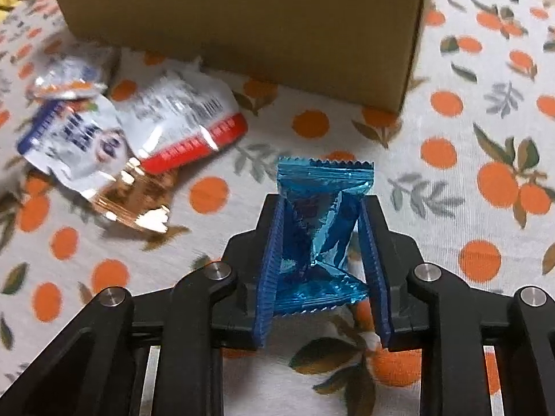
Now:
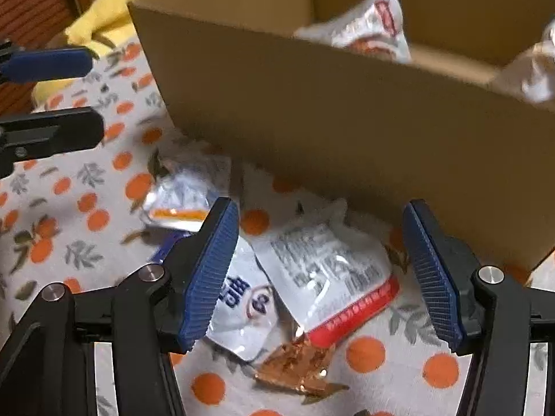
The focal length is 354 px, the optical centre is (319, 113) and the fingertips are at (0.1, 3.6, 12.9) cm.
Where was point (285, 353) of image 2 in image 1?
[117, 183]
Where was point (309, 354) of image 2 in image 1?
[141, 186]
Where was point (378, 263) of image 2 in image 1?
[219, 98]
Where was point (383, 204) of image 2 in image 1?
[243, 60]
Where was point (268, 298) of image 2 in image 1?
[118, 142]
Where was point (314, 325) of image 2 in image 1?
[148, 153]
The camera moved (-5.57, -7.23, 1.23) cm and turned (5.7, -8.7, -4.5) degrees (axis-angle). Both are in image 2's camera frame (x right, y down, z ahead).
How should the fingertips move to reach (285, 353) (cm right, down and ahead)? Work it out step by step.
Same point in image 1: (117, 183)
Lens distortion: too large to triangulate
Depth by eye ≈ 13.6 cm
Right of the camera ≈ -1.6 cm
Down from the camera ≈ 11.1 cm
Offset = (right, down, depth) - fingertips = (-1.6, 11.1, 13.6) - (0.1, 3.6, 12.9) = (-1.7, 7.5, 0.7) cm
Between the fingers? no
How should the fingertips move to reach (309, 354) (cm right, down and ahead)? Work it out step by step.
Same point in image 1: (141, 186)
Lens distortion: too large to triangulate
Depth by eye ≈ 13.8 cm
Right of the camera ≈ -0.5 cm
Down from the camera ≈ 11.4 cm
Offset = (right, down, depth) - fingertips = (-0.5, 11.4, 13.8) - (0.1, 3.6, 12.9) = (-0.6, 7.8, 0.9) cm
Between the fingers? no
